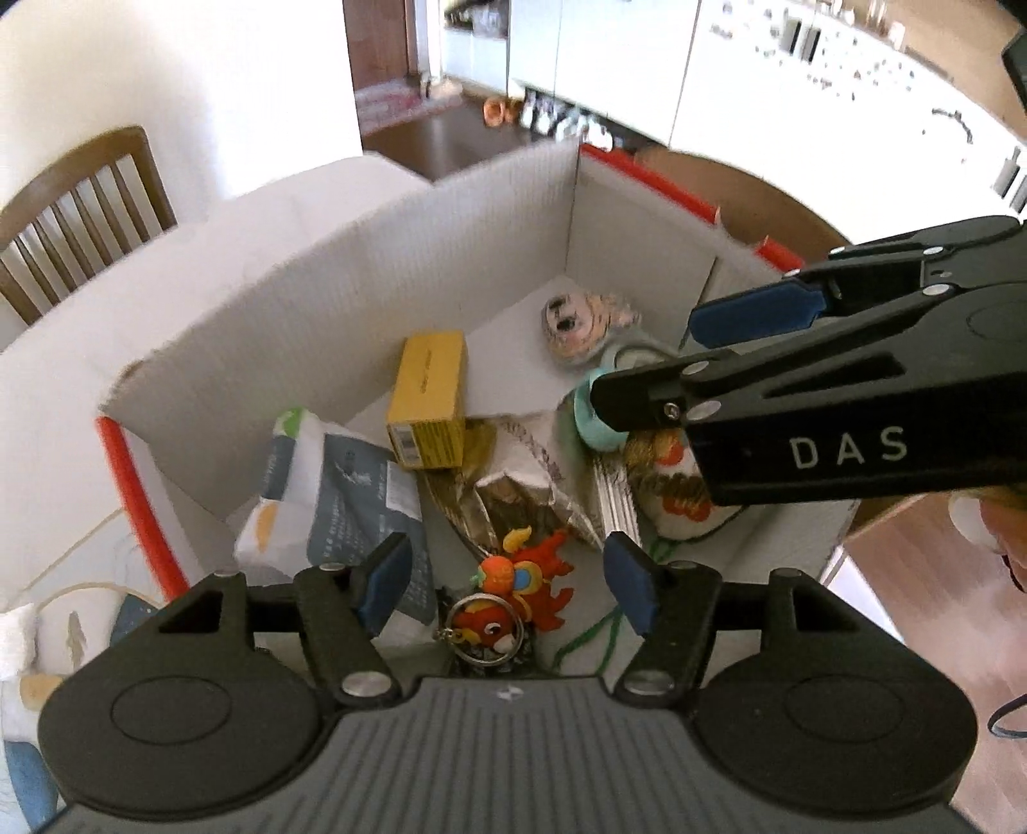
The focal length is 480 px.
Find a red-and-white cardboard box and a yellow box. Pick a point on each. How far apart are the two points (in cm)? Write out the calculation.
Red-and-white cardboard box: pixel (447, 256), depth ≈ 23.2 cm
Yellow box: pixel (425, 409), depth ≈ 20.8 cm
Gap in the image plane ≈ 7.9 cm
Depth gap = 23.2 − 20.8 = 2.4 cm
Distance = √(gap in the image plane² + depth gap²) = √(7.9² + 2.4²) = 8.3 cm
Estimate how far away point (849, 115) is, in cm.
96.5
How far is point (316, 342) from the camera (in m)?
0.20
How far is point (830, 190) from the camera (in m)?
1.20
